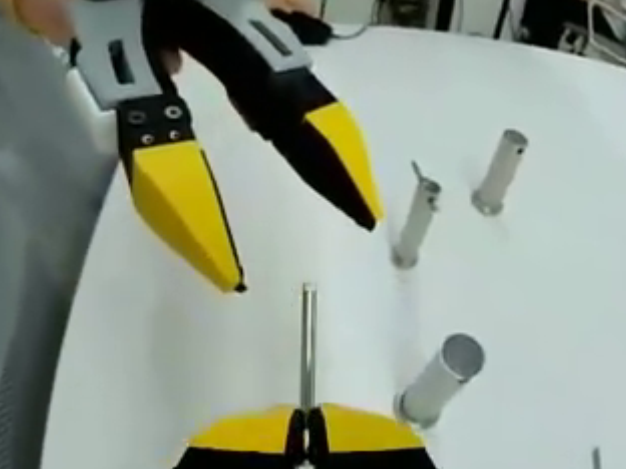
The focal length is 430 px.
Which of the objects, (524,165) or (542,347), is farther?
(524,165)

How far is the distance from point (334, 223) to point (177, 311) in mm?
116

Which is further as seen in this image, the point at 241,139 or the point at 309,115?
the point at 241,139

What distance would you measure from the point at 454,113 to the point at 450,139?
4.9 centimetres

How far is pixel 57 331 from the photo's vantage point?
256 mm

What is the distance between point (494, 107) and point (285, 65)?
331 mm

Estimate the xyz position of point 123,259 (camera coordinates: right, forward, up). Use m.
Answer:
(-0.118, 0.248, -0.016)

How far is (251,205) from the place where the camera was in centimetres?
28.8

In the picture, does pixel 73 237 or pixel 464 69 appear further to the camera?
pixel 464 69

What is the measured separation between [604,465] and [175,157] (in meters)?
0.26

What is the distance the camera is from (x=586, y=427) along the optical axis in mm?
189

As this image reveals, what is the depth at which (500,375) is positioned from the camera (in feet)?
0.70

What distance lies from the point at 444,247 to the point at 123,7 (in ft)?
0.76

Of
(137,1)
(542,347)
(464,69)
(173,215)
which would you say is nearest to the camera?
(173,215)

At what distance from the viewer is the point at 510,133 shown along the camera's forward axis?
0.855 ft

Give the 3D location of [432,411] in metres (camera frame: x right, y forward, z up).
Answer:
(0.056, 0.180, -0.082)

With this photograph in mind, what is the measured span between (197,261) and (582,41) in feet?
8.03

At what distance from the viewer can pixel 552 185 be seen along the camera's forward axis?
1.082 ft

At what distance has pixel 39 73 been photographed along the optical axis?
0.25 m

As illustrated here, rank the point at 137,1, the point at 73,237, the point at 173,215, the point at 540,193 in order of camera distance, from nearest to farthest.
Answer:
the point at 173,215 → the point at 137,1 → the point at 73,237 → the point at 540,193

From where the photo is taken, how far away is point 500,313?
0.789 ft

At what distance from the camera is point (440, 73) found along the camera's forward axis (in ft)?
1.48

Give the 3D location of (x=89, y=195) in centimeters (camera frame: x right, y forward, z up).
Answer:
(-17.2, 29.5, 2.9)
